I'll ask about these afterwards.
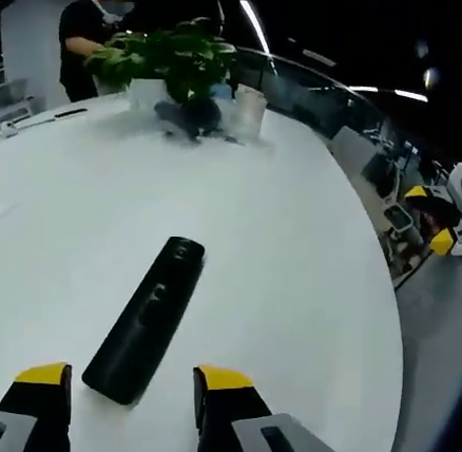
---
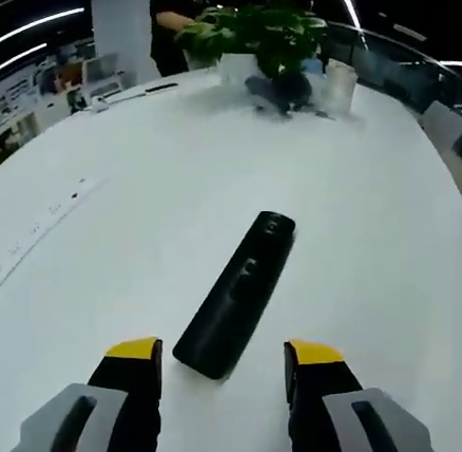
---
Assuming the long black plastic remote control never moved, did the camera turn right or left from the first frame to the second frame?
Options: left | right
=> left
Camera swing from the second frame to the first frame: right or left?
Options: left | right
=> right
